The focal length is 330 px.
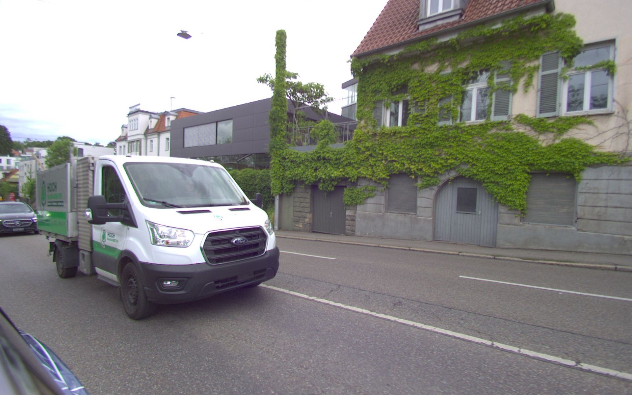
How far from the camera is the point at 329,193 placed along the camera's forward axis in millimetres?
14396

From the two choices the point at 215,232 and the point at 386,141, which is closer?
the point at 215,232

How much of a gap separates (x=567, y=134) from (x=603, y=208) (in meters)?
2.04

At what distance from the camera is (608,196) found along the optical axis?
8.28 m

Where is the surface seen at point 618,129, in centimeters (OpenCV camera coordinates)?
(763, -162, 814)

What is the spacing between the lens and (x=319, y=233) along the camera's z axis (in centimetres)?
1482

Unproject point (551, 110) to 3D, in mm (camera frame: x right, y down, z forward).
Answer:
(6602, -2289, 9033)

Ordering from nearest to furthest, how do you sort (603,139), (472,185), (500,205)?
1. (603,139)
2. (500,205)
3. (472,185)

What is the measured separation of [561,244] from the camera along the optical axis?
8878 millimetres

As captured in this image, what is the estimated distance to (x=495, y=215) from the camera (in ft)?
33.3

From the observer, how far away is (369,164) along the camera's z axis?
1272 cm

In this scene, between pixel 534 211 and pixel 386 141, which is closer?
pixel 534 211

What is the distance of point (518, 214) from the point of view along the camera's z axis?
955 centimetres

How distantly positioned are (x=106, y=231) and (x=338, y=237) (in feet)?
31.0

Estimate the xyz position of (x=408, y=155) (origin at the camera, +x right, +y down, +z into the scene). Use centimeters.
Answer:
(345, -142, 1164)

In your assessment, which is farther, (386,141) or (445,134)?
(386,141)

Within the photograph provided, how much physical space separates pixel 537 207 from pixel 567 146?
1761 millimetres

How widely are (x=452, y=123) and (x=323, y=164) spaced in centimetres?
542

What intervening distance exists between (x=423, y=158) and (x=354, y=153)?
9.20ft

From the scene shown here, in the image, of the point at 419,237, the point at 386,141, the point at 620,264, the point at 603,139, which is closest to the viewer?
the point at 620,264

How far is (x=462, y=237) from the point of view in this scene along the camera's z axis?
35.4ft

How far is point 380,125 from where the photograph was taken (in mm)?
12460

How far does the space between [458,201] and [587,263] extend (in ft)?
13.3
